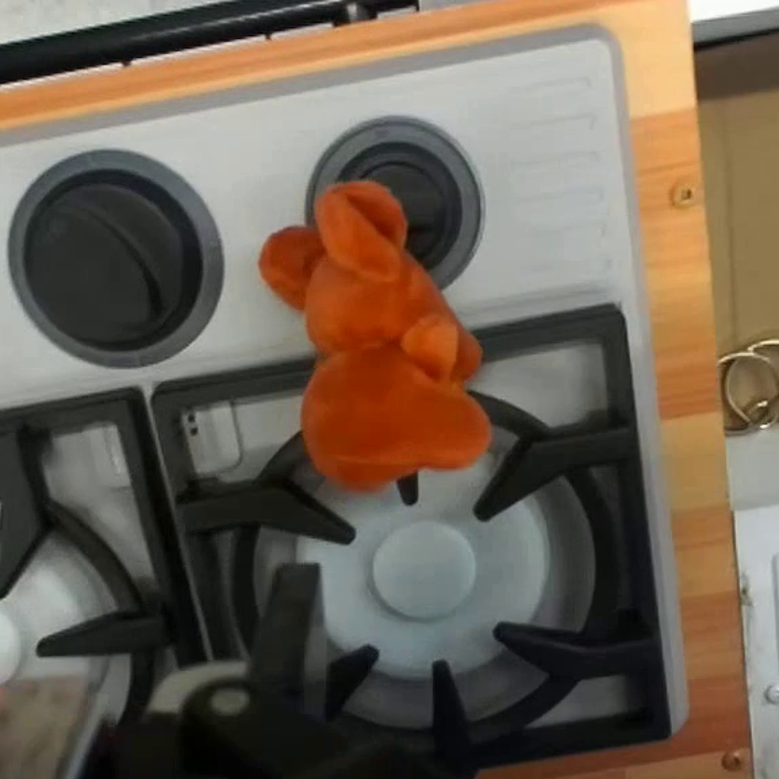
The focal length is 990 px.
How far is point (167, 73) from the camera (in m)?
0.269
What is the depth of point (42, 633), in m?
0.301
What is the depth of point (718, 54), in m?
0.352
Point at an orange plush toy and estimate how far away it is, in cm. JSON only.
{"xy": [395, 421], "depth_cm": 23.8}
